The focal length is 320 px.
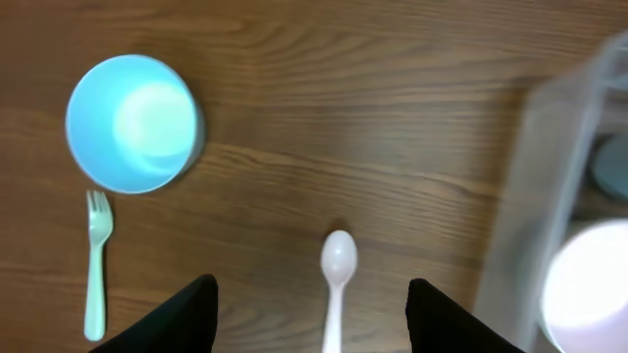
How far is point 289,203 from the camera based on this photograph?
312 mm

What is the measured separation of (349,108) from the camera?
0.303m

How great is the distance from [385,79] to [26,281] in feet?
1.416

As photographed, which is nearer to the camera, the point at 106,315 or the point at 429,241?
the point at 429,241

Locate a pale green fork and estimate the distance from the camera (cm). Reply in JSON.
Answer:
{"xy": [95, 265], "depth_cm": 32.6}

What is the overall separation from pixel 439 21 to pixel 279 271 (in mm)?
283

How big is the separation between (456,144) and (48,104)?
16.30 inches

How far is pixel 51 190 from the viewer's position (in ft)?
1.092

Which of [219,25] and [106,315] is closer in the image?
[219,25]

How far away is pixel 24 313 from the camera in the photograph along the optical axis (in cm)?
34.3

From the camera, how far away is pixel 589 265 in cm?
27.3

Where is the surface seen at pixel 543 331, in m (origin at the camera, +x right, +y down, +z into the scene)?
(0.212, 0.144, 0.294)

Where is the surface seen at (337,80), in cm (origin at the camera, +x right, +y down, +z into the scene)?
(2.1, -9.2, 30.3)

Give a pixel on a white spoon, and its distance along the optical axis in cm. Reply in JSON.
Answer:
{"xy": [337, 270], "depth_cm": 30.3}

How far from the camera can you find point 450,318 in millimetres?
69

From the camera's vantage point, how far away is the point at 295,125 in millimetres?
308

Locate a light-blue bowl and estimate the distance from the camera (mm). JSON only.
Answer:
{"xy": [132, 124], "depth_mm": 319}

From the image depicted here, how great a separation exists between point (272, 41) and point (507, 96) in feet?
0.743

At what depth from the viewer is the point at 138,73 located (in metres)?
0.300

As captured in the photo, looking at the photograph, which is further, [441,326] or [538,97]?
[538,97]
